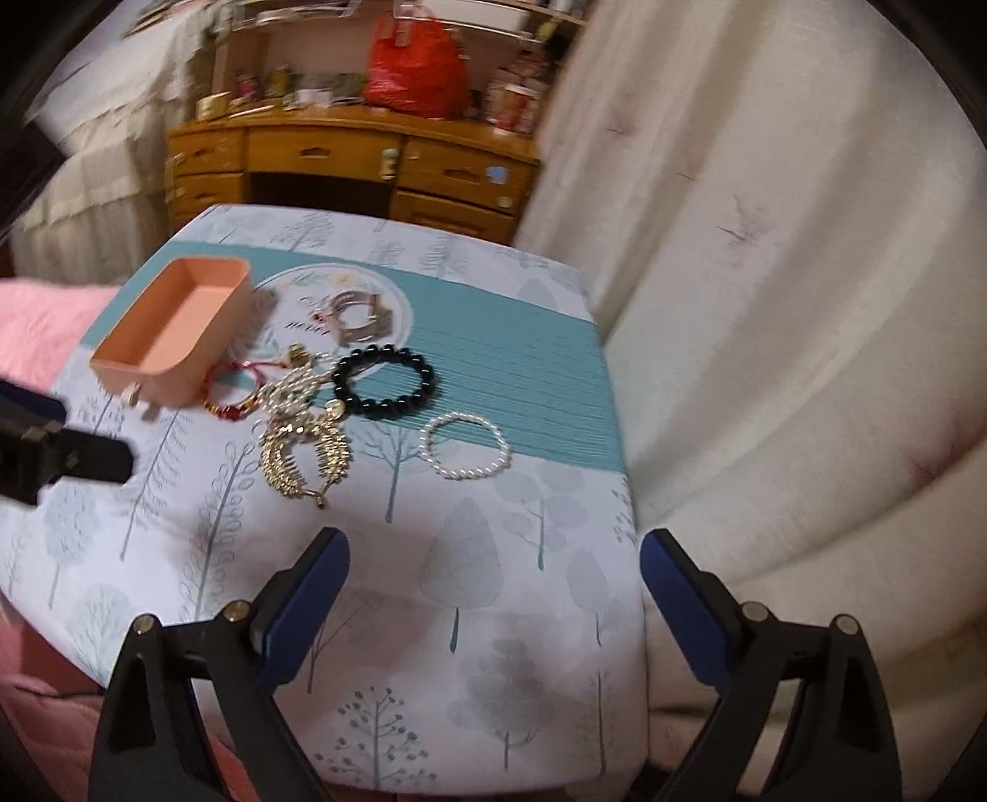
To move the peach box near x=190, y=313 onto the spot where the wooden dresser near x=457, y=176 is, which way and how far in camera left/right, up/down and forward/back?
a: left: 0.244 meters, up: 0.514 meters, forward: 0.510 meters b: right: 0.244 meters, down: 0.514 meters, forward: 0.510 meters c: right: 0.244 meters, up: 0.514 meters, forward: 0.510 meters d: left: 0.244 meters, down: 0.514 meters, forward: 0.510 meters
c
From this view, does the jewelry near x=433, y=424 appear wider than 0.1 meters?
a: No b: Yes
a
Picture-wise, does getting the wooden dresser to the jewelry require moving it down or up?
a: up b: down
b
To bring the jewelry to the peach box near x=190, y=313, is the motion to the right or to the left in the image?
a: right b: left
b
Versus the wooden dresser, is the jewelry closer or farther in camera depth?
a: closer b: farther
a
